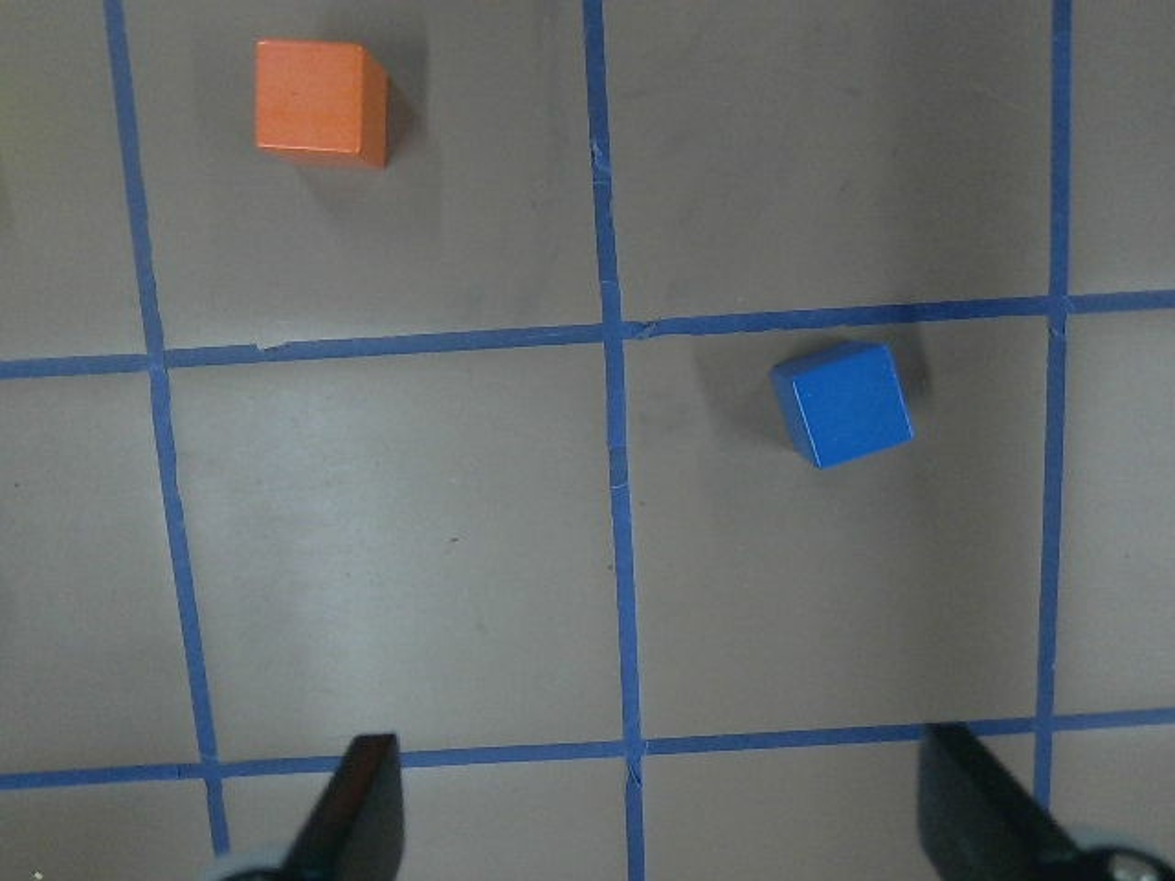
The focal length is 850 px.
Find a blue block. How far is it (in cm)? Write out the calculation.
Pixel: (841, 402)
Endpoints: (787, 421), (899, 385)
Apparent size = sqrt((899 - 787)^2 + (421 - 385)^2) = 118 px
Actual size: about 5.6 cm
Depth = focal length * actual size / apparent size = 850 * 5.6 / 118 = 40.3 cm
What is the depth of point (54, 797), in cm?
49.6
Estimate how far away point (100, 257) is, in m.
0.45
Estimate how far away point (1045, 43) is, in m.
0.43
